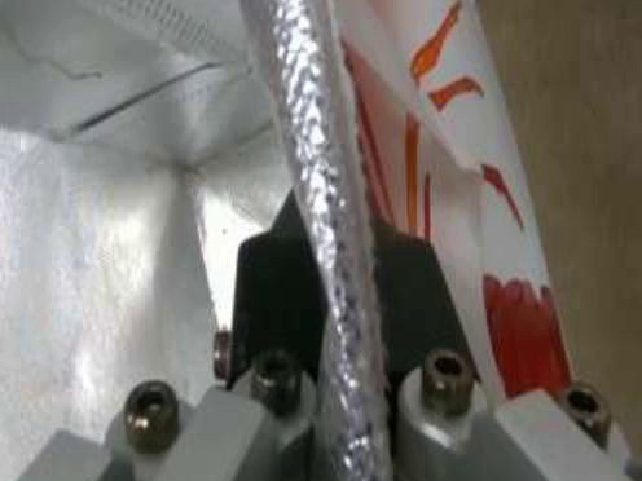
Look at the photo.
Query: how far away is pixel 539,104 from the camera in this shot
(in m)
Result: 1.007 m
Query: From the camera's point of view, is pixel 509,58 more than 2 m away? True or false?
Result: false
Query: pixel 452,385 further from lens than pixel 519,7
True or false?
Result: false
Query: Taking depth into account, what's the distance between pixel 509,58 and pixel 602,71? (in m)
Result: 0.140 m
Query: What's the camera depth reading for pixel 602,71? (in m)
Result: 1.016 m
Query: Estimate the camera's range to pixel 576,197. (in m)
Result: 0.926 m
